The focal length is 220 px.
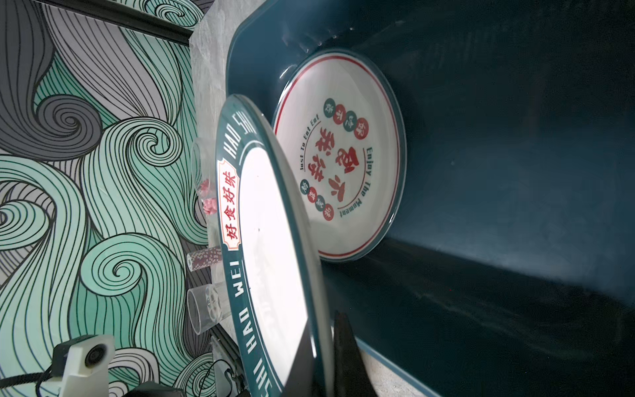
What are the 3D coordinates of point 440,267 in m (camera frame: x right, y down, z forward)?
(0.092, 0.055, 0.181)

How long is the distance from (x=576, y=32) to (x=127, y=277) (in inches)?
32.10

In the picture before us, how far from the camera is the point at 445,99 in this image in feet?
0.54

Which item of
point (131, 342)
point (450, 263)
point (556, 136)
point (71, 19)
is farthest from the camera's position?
point (131, 342)

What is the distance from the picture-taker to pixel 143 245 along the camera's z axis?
1.882ft

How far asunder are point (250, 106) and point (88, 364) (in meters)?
0.35

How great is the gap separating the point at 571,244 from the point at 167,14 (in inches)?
30.64

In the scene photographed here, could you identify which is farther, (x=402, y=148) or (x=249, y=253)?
(x=249, y=253)

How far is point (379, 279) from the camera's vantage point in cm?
21.0

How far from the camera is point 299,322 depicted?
0.14m

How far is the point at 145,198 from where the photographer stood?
0.57m

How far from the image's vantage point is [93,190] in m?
0.50

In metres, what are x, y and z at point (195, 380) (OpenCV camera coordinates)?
(-0.406, 0.537, 0.687)

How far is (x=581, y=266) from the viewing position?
126 mm

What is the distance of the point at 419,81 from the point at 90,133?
0.68 meters

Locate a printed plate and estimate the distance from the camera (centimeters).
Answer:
(343, 154), 22.2 centimeters

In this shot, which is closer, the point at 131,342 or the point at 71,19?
the point at 71,19

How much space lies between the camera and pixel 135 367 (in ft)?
1.90
